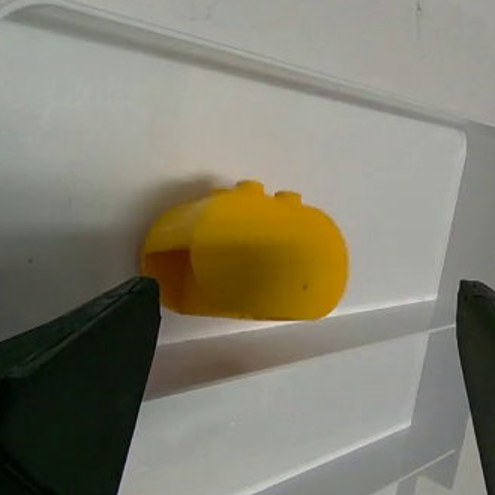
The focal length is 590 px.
(1) Quick one: lateral offset from the jaws to the white tray seen at (72, 119)? Report lengths in centimeters. Use a full sentence.
Solution: The lateral offset of the white tray seen at (72, 119) from the gripper fingertips is 6.7 centimetres left.
(2) How much farther forward along the approach axis is the white tray seen at (72, 119) than the fingertips? Report lengths in centimeters. Use a full sentence.
Solution: For the fingertips to be even with the white tray seen at (72, 119), the arm must advance 4.7 centimetres.
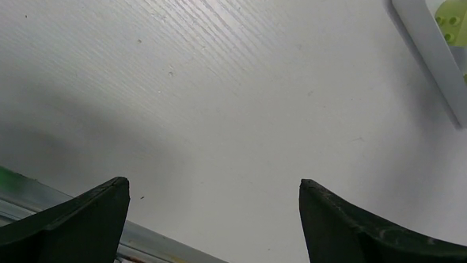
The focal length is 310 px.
(3) Quick one: lateral offset from the jaws to the studs-up lime brick seen at (457, 14)? Report lengths in centimeters. Use a full sentence.
Solution: The lateral offset of the studs-up lime brick seen at (457, 14) from the gripper fingertips is 24.2 centimetres right.
(4) How much farther forward along the approach axis is the studs-up lime brick seen at (457, 14) than the fingertips? Report lengths in centimeters. Use a full sentence.
Solution: For the fingertips to be even with the studs-up lime brick seen at (457, 14), the arm must advance 22.6 centimetres.
